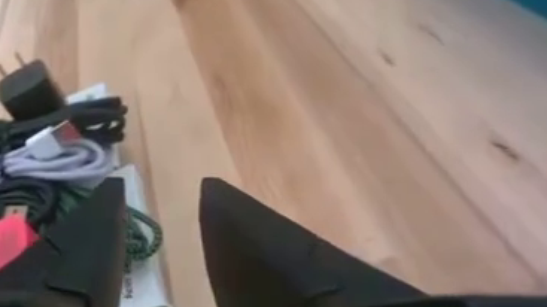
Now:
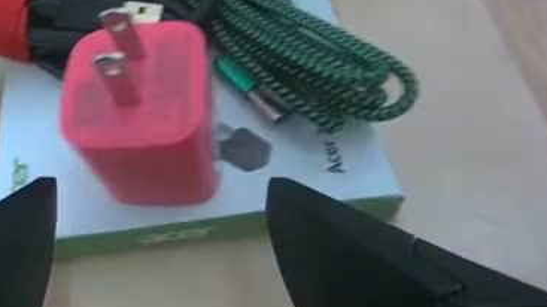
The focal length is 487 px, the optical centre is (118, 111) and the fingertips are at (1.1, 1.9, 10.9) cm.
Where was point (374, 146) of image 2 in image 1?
[150, 276]
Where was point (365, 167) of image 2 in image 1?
[143, 291]
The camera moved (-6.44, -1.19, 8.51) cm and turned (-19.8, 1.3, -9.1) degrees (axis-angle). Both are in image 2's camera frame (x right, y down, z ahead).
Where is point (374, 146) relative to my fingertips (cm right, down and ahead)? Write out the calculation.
Match in image 1: (150, 276)
Lens distortion: small
Corrected for the turn = (150, 276) rotated by (19.8, -1.3, 9.1) degrees = (125, 104)
Disparity in x = 125 - 374 = -249 px
Pixels from centre = 125 - 118 = 7 px
Depth = (focal length · move right - pixels from centre · move ahead) / disparity = (487 · (-6.44) - 7 · 8.51) / (-249) = (-3136.28 - 59.57) / (-249) = -3195.85 / (-249) = 12.8 cm
Right of the camera = (x - centre x) · depth / focal length = (374 - 118) · 12.8 / 487 = 6.7 cm
Down from the camera = (y - centre y) · depth / focal length = (146 - 111) · 12.8 / 487 = 0.9 cm
From the fingertips = (right, down, depth) - fingertips = (6.7, 0.9, 12.8) - (1.1, 1.9, 10.9) = (5.6, -1.0, 1.9) cm
Between the fingers? no
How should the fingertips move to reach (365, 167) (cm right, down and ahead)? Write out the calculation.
Match in image 1: (143, 291)
Lens distortion: small
Corrected for the turn = (143, 291) rotated by (19.8, -1.3, 9.1) degrees = (117, 116)
Disparity in x = 117 - 365 = -248 px
Pixels from centre = 117 - 118 = -1 px
Depth = (focal length · move right - pixels from centre · move ahead) / disparity = (487 · (-6.44) - (-1) · 8.51) / (-248) = (-3136.28 - (-8.51)) / (-248) = -3127.77 / (-248) = 12.6 cm
Right of the camera = (x - centre x) · depth / focal length = (365 - 118) · 12.6 / 487 = 6.4 cm
Down from the camera = (y - centre y) · depth / focal length = (167 - 111) · 12.6 / 487 = 1.4 cm
From the fingertips = (right, down, depth) - fingertips = (6.4, 1.4, 12.6) - (1.1, 1.9, 10.9) = (5.3, -0.5, 1.7) cm
Between the fingers? no
